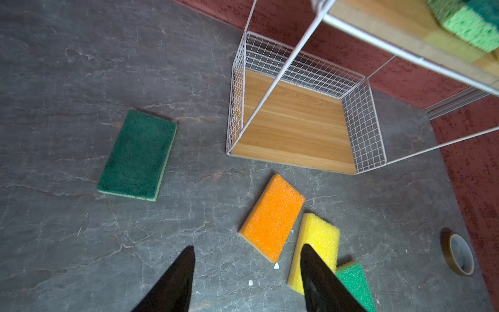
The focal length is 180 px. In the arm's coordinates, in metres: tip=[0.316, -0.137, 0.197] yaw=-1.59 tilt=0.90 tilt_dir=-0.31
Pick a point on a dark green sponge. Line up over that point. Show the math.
Dark green sponge: at (138, 155)
Where the gripper would land: (202, 240)
Gap right in the picture ~ -0.099 m
Gap up in the picture ~ 0.105 m
Picture right, in the arm's axes = (cos(yaw), sin(yaw)) = (cos(-1.59), sin(-1.59)) = (-0.019, -1.000)
Picture up, in the arm's axes = (-sin(yaw), cos(yaw)) = (1.000, -0.019)
Move = gap right * picture right + gap up * picture up = -0.099 * (-0.019, -1.000) + 0.105 * (1.000, -0.019) = (0.107, 0.097) m
Goal = tip + move = (0.316, -0.137) + (0.107, 0.097) = (0.423, -0.040) m
Length of the move = sqrt(0.107**2 + 0.097**2) = 0.144 m
Lined up before moving (within 0.02 m)? 0.144 >= 0.02, so no
